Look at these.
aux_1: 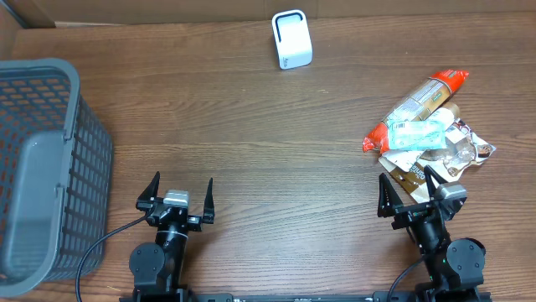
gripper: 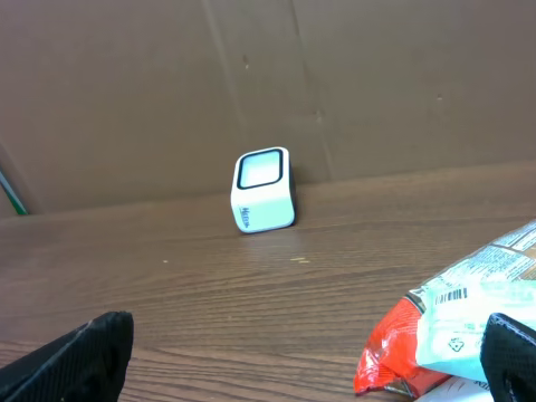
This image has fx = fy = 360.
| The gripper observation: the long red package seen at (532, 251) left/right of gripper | Right |
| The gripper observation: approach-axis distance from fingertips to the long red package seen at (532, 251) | 176 millimeters |
